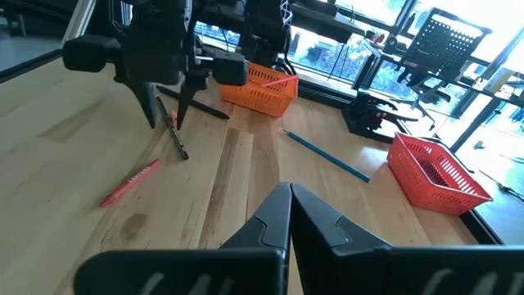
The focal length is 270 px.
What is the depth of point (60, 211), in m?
0.241
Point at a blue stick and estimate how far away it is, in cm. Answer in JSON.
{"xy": [308, 144], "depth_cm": 46.6}
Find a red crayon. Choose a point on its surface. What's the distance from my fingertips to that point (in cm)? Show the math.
Where the fingertips would meet: pixel (292, 193), depth ≈ 10.9 cm
Red crayon: pixel (137, 179), depth ≈ 29.1 cm
Forward = object depth − fingertip depth = 29.1 − 10.9 = 18.2 cm
Right of the fingertips ≈ -15.3 cm
Down from the fingertips ≈ 1.6 cm
Distance = √(forward² + right² + down²) = √(18.2² + (-15.3)² + 1.6²) = 23.8 cm
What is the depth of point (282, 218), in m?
0.073
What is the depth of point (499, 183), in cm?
262.9
